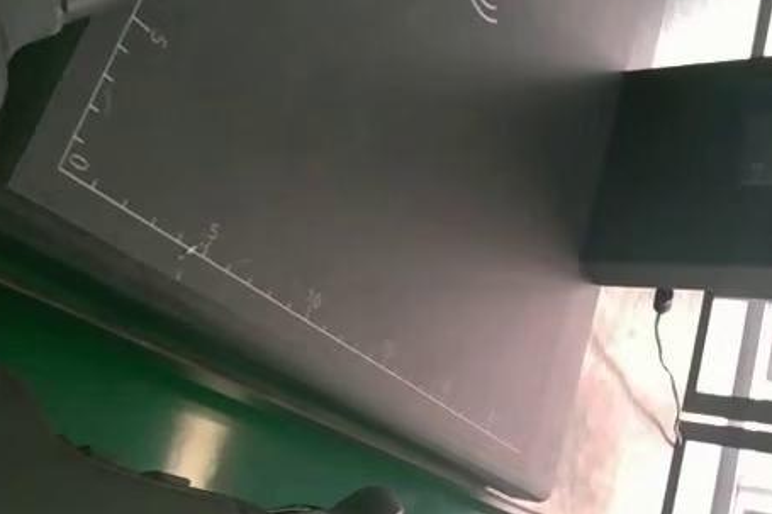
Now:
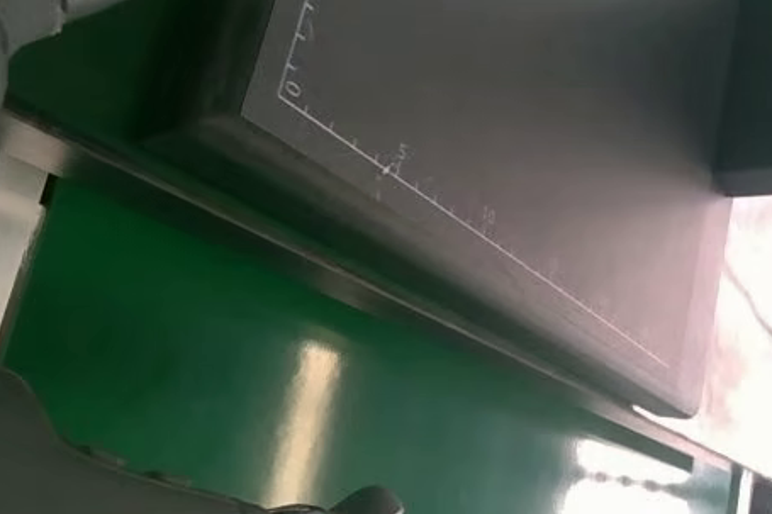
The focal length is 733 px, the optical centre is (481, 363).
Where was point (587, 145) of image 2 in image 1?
[437, 230]
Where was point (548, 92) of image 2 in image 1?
[395, 177]
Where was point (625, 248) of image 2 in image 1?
[474, 333]
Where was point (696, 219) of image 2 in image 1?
[558, 307]
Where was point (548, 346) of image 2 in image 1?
[384, 429]
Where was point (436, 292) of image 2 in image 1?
[255, 372]
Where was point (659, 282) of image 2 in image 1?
[511, 367]
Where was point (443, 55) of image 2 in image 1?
[272, 135]
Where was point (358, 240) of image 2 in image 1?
[159, 317]
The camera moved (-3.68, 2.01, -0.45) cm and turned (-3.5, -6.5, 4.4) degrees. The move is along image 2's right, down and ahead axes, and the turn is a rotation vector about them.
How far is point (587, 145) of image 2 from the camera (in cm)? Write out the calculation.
In image 1: (437, 230)
Lens distortion: small
Corrected for the turn = (437, 230) rotated by (3.5, 6.5, -4.4) degrees = (508, 184)
Shift in x = 508 - 587 = -79 px
Pixels from centre = 508 - 481 = 27 px
Depth = (focal length · move right - pixels from centre · move ahead) / shift = (733 · (-3.68) - 27 · (-0.45)) / (-79) = (-2697.44 - (-12.15)) / (-79) = -2685.29 / (-79) = 34.0 cm
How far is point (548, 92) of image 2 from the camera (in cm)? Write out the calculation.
In image 1: (395, 177)
Lens distortion: small
Corrected for the turn = (395, 177) rotated by (3.5, 6.5, -4.4) degrees = (462, 134)
Shift in x = 462 - 548 = -86 px
Pixels from centre = 462 - 481 = -19 px
Depth = (focal length · move right - pixels from centre · move ahead) / shift = (733 · (-3.68) - (-19) · (-0.45)) / (-86) = (-2697.44 - 8.55) / (-86) = -2705.99 / (-86) = 31.5 cm
